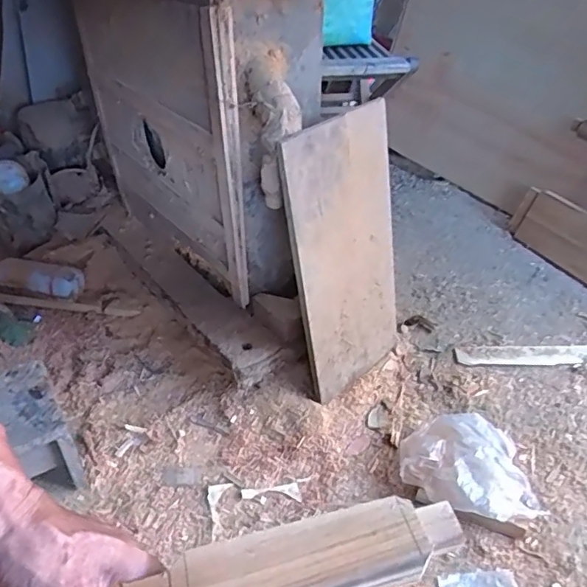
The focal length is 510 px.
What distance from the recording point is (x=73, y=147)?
1527 mm

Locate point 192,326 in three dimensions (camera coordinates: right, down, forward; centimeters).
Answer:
(-21.4, 7.0, 109.0)

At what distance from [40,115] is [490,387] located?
1.45 metres

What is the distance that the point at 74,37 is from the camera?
51.32 inches

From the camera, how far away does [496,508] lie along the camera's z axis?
82.6 cm

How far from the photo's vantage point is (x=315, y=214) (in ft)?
2.90

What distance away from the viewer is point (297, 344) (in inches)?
40.94

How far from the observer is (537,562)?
2.779 ft

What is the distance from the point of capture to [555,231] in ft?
4.69

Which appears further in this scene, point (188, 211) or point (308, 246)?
point (188, 211)

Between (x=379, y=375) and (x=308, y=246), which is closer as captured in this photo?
(x=308, y=246)

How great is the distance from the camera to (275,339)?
1.07 meters

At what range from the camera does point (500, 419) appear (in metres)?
1.06

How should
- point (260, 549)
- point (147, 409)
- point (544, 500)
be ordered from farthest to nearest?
point (147, 409) > point (544, 500) > point (260, 549)

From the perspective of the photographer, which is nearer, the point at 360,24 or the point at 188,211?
the point at 188,211

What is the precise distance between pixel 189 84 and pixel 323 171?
0.26m

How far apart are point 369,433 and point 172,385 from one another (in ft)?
1.40

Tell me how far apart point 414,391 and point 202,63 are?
0.77m

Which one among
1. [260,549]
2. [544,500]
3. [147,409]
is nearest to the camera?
[260,549]

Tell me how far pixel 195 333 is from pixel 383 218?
459 millimetres

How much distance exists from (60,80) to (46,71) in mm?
39

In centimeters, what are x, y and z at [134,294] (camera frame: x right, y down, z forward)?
(-39.2, 0.3, 126.5)

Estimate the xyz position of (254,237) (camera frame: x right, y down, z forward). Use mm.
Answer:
(-76, -111, 1006)
